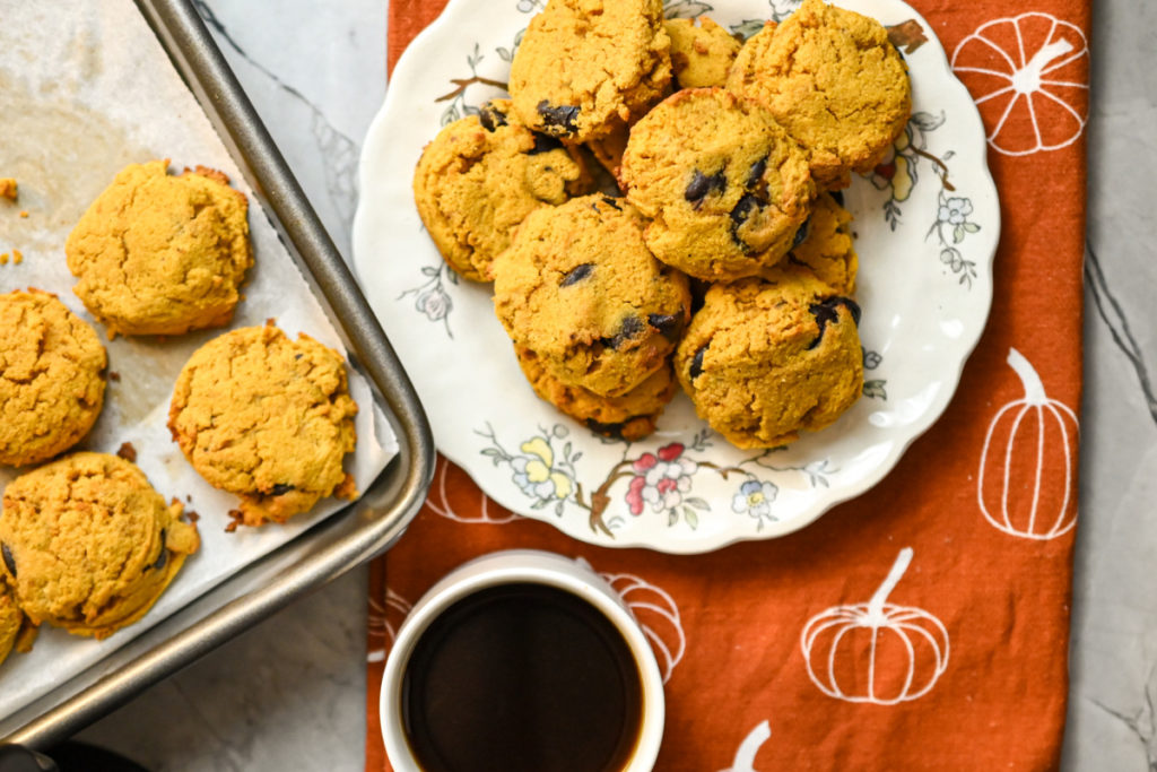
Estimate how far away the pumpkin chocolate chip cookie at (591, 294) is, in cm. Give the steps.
Opposite edges: (527, 217), (652, 374)
Physical size: about 6.7 cm
Size in the image = sqrt((652 - 527)^2 + (374 - 217)^2) = 201 px
Focal length: about 1980 px
Distance = focal length * physical size / size in the image = 1980 * 6.7 / 201 = 66.0 cm
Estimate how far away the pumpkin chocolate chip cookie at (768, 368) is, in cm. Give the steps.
Opposite edges: (673, 361), (864, 362)
Physical size: about 6.4 cm
Size in the image = sqrt((864 - 673)^2 + (362 - 361)^2) = 191 px
Distance = focal length * physical size / size in the image = 1980 * 6.4 / 191 = 66.3 cm
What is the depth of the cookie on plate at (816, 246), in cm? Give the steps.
Opposite edges: (839, 193), (807, 271)
Physical size: about 2.9 cm
Size in the image = sqrt((839 - 807)^2 + (271 - 193)^2) = 84 px
Distance = focal length * physical size / size in the image = 1980 * 2.9 / 84 = 68.4 cm
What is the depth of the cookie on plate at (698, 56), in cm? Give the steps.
Opposite edges: (670, 49), (740, 49)
Physical size: about 2.4 cm
Size in the image = 740 - 670 = 70 px
Distance = focal length * physical size / size in the image = 1980 * 2.4 / 70 = 67.9 cm
